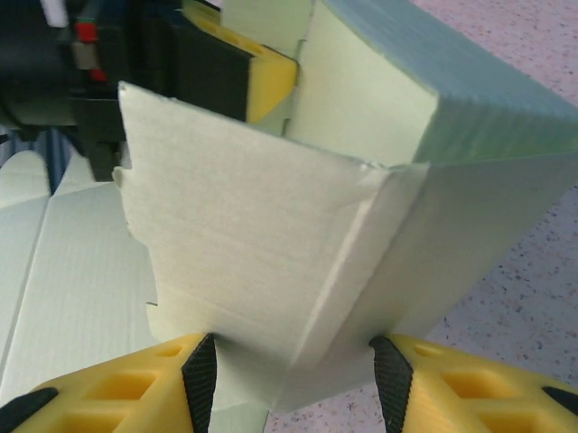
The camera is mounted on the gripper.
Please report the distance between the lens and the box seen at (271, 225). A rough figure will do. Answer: It's 7 centimetres away.
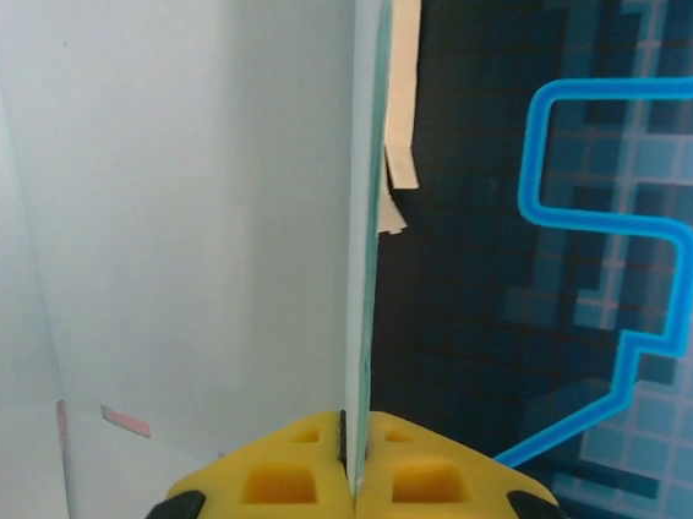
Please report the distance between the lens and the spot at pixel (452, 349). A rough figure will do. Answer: It's 49 centimetres away.
